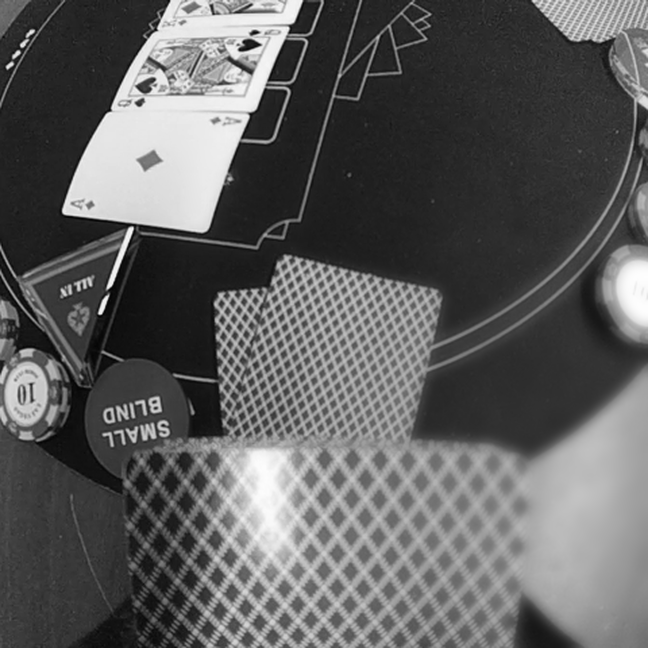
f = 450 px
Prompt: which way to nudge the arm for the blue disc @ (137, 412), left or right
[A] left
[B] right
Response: [A] left

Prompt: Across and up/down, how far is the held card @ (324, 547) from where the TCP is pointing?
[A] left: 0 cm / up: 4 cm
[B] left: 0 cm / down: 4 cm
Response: [A] left: 0 cm / up: 4 cm

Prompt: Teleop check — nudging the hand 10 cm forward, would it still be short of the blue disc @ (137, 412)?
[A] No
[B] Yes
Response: [A] No

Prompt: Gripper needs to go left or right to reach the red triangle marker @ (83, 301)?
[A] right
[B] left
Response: [B] left

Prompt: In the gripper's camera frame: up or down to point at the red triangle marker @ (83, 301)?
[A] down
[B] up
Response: [B] up

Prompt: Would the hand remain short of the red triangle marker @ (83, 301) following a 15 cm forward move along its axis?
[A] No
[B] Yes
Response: [A] No

